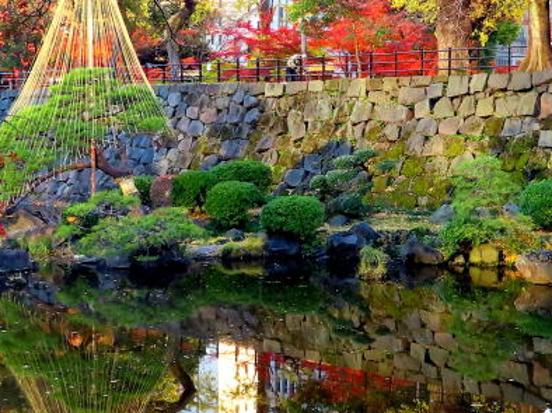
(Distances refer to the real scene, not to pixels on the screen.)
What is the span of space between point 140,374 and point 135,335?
1952mm

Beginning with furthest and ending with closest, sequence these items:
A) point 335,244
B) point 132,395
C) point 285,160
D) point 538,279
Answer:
point 285,160 > point 335,244 > point 538,279 > point 132,395

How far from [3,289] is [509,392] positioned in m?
9.11

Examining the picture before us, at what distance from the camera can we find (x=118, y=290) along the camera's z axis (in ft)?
51.6

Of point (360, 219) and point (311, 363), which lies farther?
point (360, 219)

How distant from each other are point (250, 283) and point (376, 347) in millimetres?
5047

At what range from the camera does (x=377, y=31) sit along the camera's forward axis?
24479mm

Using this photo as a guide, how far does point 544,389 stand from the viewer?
9.37 meters

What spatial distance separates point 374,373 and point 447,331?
90.5 inches

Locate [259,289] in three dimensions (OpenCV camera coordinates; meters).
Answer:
(-0.23, 1.20, 15.60)

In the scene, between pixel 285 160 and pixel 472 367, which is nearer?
pixel 472 367

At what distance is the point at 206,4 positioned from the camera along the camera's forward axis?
1214 inches

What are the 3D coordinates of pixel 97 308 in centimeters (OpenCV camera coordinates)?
(-231, 133, 1396)

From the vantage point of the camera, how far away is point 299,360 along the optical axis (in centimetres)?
1080

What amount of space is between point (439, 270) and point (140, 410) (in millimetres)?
9246

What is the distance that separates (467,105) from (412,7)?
12.7ft

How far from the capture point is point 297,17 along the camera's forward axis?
26349 millimetres

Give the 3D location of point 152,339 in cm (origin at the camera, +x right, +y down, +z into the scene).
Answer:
(-136, 146, 1179)

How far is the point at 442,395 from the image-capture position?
9.23 metres

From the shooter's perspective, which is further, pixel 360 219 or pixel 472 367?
pixel 360 219

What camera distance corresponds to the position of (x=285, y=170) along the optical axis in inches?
904

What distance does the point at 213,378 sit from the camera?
992cm

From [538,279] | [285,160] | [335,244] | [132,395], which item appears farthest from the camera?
[285,160]
